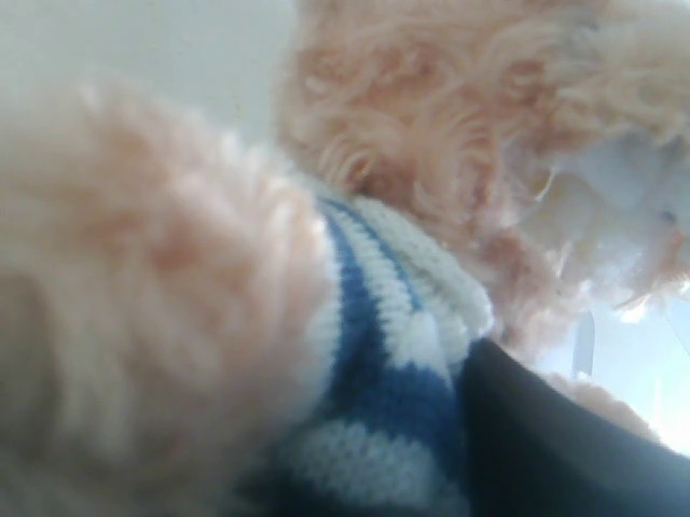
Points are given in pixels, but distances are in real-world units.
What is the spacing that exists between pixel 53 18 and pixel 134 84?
0.039 metres

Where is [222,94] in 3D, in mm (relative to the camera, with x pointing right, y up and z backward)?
(-63, 73, -277)

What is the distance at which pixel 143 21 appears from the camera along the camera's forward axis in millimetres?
249

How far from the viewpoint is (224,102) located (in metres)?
0.277

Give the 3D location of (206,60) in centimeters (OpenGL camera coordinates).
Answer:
(-7.0, 8.9, -27.3)

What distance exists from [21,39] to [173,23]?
73mm

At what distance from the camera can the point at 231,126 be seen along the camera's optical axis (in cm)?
27.8

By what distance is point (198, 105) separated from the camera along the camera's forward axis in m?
0.265

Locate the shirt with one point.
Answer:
(399,367)

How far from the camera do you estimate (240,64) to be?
0.290 metres

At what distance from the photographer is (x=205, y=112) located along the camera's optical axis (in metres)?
0.268

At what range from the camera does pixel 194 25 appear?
0.270 m

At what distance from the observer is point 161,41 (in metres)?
0.254
